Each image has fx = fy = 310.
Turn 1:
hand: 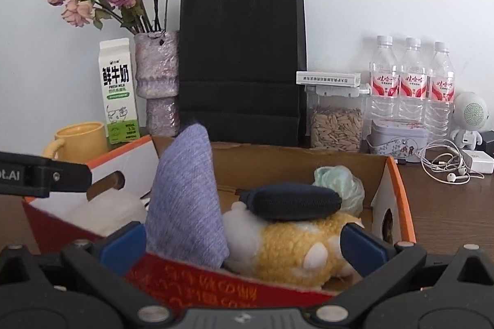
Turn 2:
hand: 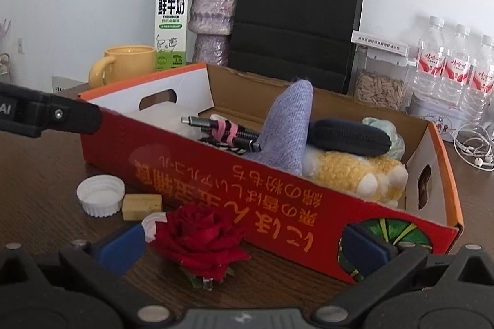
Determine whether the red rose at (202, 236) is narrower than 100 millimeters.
yes
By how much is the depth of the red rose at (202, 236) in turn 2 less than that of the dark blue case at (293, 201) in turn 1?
48 millimeters
